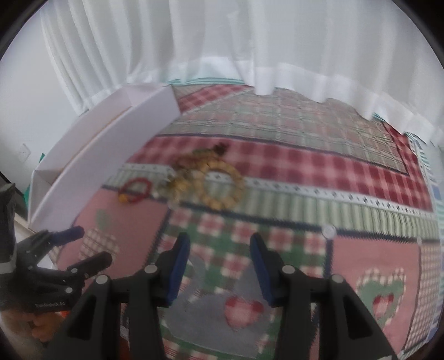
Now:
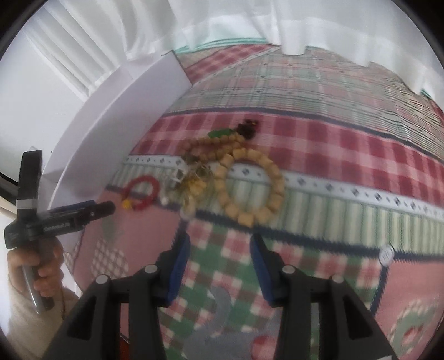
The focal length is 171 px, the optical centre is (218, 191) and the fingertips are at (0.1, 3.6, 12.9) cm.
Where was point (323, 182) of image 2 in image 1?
[272, 183]
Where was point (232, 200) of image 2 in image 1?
[206, 194]
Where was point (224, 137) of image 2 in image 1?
[203, 153]
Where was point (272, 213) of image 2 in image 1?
[235, 202]
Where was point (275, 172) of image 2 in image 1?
[238, 176]
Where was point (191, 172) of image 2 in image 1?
[179, 175]
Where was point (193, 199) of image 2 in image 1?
[179, 193]
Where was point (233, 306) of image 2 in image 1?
[207, 271]
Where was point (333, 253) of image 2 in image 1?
[281, 228]
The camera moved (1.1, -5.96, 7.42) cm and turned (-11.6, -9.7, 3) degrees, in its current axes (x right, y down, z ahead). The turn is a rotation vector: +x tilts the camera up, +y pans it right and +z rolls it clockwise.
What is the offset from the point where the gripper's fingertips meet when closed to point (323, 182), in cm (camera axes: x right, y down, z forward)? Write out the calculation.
Same point in image 1: (272, 183)
Lens distortion: significant, but it mostly cancels in the depth
With the camera's turn undone = (272, 183) rotated by (11.6, 9.7, -3) degrees = (307, 141)
Shift in y = 141 - 182 = -41 px
Pixels from centre = 141 - 191 = -50 px
Depth = (focal length * move down - pixels from centre * move ahead) / shift = (171 * (-5.96) - (-50) * 7.42) / (-41) = (-1019.16 - (-371)) / (-41) = -648.16 / (-41) = 15.8 cm
Right of the camera: about 11.2 cm
Down from the camera: about -0.9 cm
From the fingertips = (right, down, depth) - fingertips = (11.2, -0.9, 15.8) - (0.1, 3.6, 12.9) = (11.1, -4.5, 2.9) cm
Would the fingertips close on that exact spot? no
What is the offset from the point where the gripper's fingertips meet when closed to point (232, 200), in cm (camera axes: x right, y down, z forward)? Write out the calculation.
Same point in image 1: (206, 194)
Lens distortion: small
With the camera's turn undone = (206, 194) rotated by (11.6, 9.7, -3) degrees = (234, 159)
Shift in y = 159 - 200 = -41 px
Pixels from centre = 159 - 191 = -32 px
Depth = (focal length * move down - pixels from centre * move ahead) / shift = (171 * (-5.96) - (-32) * 7.42) / (-41) = (-1019.16 - (-237.44)) / (-41) = -781.72 / (-41) = 19.1 cm
Right of the camera = (x - centre x) * depth / focal length = (232 - 218) * 19.1 / 171 = 1.6 cm
Down from the camera = (y - centre y) * depth / focal length = (200 - 191) * 19.1 / 171 = 1.0 cm
From the fingertips = (right, down, depth) - fingertips = (1.6, 1.0, 19.1) - (0.1, 3.6, 12.9) = (1.5, -2.6, 6.2) cm
Would the fingertips close on that exact spot? no
